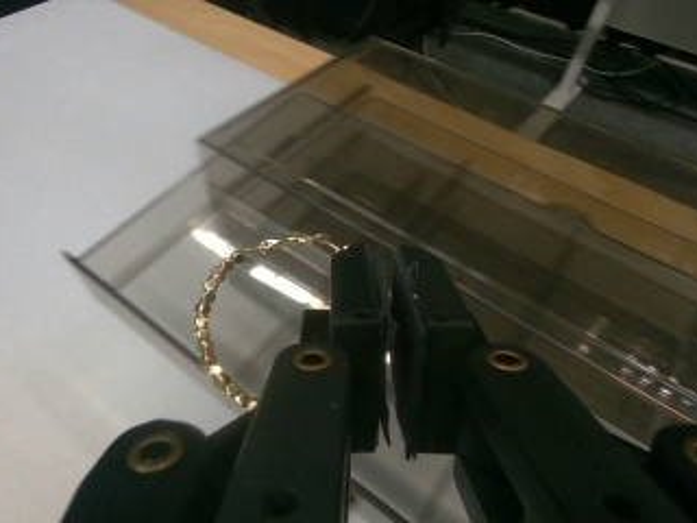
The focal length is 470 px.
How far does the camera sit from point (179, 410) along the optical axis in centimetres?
23.2

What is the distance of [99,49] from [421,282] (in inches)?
18.41

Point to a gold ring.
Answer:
(229, 288)

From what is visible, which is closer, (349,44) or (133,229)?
(133,229)

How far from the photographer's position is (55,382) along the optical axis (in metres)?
0.236

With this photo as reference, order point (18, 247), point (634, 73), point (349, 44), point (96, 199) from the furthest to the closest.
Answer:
point (634, 73) → point (349, 44) → point (96, 199) → point (18, 247)

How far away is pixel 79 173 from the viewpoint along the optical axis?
0.330 meters

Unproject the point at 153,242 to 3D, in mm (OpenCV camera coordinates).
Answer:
(-124, -12, 295)

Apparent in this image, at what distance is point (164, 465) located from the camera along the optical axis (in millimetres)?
55

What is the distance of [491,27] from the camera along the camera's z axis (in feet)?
5.777

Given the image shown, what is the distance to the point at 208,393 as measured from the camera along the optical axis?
238 millimetres

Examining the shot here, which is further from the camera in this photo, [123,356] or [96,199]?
[96,199]

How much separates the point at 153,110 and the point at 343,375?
377 mm

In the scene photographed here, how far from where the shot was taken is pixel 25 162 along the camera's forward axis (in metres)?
0.332

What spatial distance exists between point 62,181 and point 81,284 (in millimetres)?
96

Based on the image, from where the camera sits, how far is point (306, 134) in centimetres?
26.0

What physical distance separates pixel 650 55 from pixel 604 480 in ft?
6.717

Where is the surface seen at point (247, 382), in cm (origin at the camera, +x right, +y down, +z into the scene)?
(-5.3, 6.3, 24.3)
